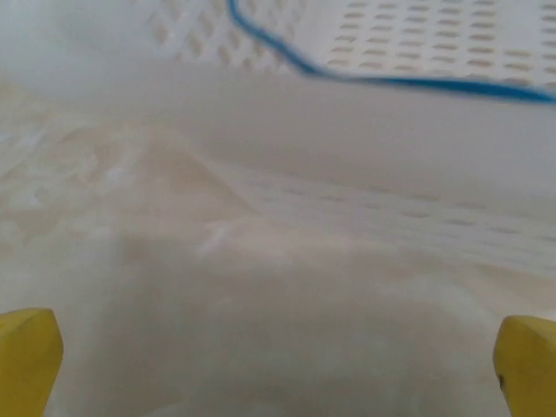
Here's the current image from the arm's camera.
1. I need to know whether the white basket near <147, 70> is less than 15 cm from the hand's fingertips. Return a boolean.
true
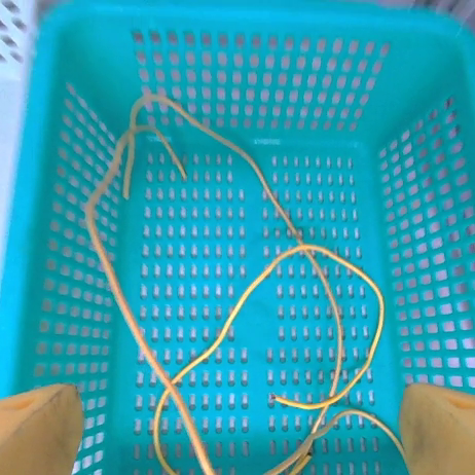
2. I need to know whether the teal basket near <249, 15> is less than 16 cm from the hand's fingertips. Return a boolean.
false
